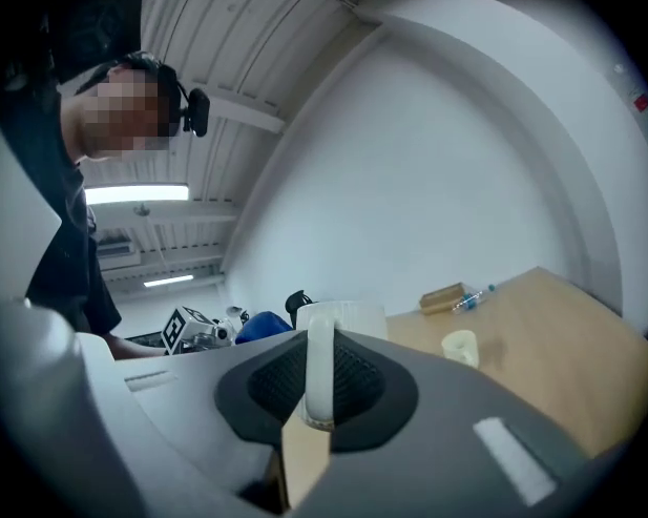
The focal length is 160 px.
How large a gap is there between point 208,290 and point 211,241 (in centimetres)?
160.4

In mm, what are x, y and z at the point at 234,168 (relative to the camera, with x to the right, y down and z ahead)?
(-1173, -1176, 1731)

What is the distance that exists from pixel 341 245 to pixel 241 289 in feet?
8.43

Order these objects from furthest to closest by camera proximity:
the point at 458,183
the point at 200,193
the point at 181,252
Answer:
the point at 181,252 > the point at 200,193 > the point at 458,183

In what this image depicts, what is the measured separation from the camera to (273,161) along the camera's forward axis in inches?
58.54

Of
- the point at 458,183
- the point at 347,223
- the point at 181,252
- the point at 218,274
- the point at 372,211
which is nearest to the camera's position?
the point at 458,183

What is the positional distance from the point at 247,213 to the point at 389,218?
6.691 ft

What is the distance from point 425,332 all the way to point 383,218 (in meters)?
0.67

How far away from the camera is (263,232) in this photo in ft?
6.40

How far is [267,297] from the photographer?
2.15 m

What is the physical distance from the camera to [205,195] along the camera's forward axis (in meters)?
1.89

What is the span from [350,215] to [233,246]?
2564mm

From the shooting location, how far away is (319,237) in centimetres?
130.9

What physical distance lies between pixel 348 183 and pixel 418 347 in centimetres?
103.5

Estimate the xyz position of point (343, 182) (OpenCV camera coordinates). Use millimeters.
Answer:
(144, -551, 1061)

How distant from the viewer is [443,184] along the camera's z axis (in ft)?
2.14

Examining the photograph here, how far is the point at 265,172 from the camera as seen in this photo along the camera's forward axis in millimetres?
1598

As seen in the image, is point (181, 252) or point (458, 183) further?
point (181, 252)

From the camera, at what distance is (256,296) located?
241.6cm

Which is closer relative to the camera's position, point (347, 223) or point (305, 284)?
point (347, 223)

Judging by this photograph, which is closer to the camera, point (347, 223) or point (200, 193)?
point (347, 223)

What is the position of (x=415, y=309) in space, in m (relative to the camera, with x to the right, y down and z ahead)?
(0.553, 0.309, 0.864)

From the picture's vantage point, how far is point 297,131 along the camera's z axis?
4.115 ft
